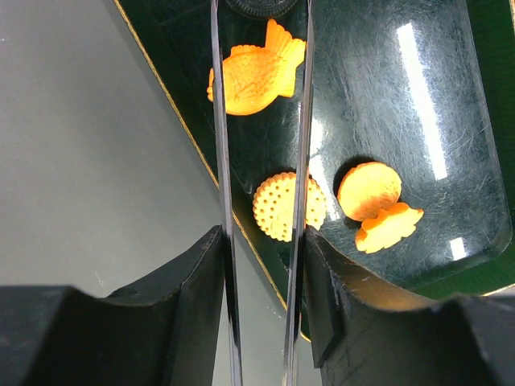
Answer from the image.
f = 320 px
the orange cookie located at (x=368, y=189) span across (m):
0.040
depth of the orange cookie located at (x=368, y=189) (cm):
20.1
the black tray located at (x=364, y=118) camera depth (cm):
19.5
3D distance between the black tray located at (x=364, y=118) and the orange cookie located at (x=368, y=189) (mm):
45
